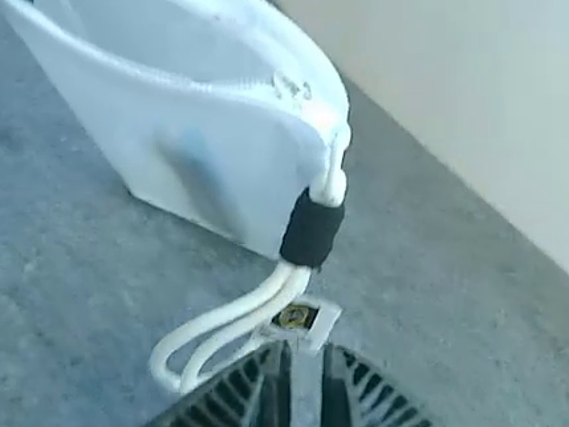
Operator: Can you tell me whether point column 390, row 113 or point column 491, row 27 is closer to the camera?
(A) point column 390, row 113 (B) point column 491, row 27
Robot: (B)
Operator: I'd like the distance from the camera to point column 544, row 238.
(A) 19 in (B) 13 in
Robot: (A)
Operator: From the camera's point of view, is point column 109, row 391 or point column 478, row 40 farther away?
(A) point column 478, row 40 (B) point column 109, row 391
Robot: (A)
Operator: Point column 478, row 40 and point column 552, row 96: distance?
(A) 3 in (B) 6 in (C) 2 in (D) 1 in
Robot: (A)
